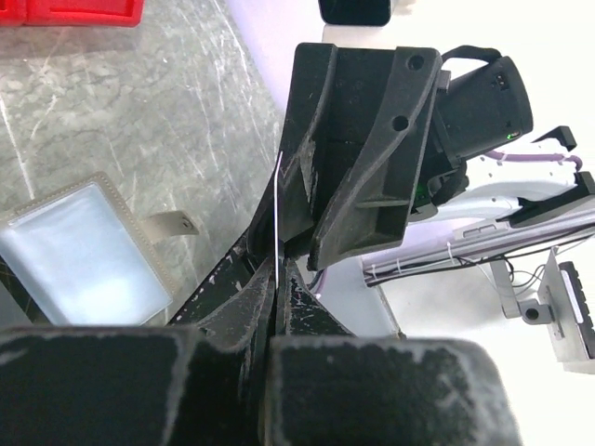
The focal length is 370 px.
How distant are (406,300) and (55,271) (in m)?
0.921

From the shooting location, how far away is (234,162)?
471mm

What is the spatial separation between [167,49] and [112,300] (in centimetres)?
31.5

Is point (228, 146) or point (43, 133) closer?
point (43, 133)

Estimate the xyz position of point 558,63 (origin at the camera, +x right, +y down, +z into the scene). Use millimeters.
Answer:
(413, -256, 569)

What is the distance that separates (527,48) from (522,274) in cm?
44.3

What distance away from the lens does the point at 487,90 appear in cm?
23.7

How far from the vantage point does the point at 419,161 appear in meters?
0.185

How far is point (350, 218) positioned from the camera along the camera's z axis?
0.533 feet

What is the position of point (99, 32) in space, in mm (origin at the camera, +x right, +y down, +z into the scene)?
(-182, -178, 333)

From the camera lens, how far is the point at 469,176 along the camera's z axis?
13.79 inches

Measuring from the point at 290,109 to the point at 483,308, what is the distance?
954 mm

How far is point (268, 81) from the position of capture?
660 millimetres

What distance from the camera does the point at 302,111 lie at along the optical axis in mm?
182

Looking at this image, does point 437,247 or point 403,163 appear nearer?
point 403,163

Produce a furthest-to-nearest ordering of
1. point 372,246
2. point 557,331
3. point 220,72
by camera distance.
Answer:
1. point 557,331
2. point 220,72
3. point 372,246

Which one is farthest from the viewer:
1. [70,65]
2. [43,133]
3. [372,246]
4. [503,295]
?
[503,295]

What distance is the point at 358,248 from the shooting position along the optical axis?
0.576 ft

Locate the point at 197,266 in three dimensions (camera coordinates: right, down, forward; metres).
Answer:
(-0.096, 0.040, 0.353)

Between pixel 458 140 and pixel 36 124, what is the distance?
295 mm

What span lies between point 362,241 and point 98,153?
23.0 centimetres

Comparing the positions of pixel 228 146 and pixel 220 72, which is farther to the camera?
pixel 220 72

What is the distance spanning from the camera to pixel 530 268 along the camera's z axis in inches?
29.58
